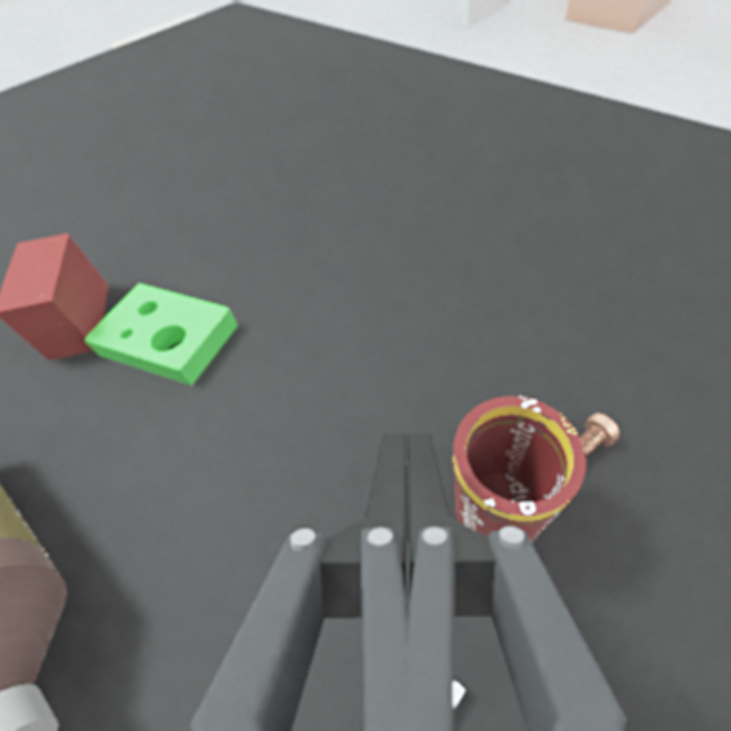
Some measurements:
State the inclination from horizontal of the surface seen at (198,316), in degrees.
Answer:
0 deg
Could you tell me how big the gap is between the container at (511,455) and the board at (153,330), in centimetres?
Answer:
16 cm
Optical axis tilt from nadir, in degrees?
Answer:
37 deg
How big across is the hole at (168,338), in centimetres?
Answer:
2 cm
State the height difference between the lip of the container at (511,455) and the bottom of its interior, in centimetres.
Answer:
6 cm
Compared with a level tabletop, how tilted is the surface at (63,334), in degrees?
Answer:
90 deg
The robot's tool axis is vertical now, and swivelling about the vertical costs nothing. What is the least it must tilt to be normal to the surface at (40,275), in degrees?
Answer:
0 deg
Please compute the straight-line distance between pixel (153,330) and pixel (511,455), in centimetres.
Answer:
21 cm
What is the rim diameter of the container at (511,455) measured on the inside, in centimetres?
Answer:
4 cm
